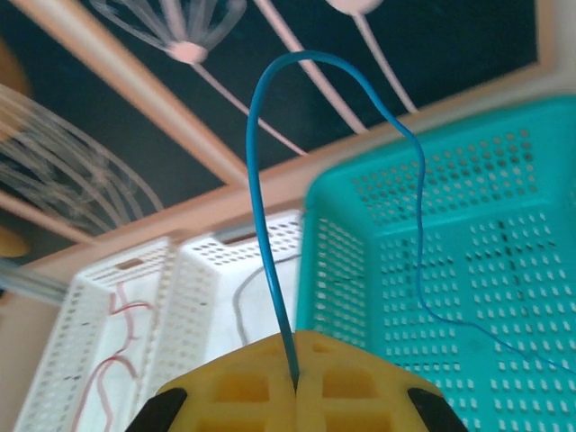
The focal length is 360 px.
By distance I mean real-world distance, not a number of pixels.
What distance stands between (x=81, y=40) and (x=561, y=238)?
0.467 metres

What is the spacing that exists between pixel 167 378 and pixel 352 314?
24.7 centimetres

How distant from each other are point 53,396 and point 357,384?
671 mm

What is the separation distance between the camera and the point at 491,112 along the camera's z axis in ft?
1.025

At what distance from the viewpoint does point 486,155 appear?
331mm

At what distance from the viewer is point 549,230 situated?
0.334 m

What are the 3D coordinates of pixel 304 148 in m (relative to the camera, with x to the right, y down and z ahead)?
(0.019, -0.082, 0.406)

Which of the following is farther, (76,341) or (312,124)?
(76,341)

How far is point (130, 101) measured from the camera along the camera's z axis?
362mm

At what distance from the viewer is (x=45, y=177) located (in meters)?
0.476

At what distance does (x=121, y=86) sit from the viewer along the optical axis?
0.347 meters

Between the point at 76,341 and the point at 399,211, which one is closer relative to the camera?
the point at 399,211

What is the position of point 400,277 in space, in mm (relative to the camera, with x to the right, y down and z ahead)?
(125, 64, 393)

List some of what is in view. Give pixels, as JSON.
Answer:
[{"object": "thin blue cable", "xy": [256, 180]}]

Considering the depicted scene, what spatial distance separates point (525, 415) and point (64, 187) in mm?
579

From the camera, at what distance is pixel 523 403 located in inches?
11.20

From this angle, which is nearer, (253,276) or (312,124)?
(312,124)

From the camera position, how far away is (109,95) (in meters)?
0.357
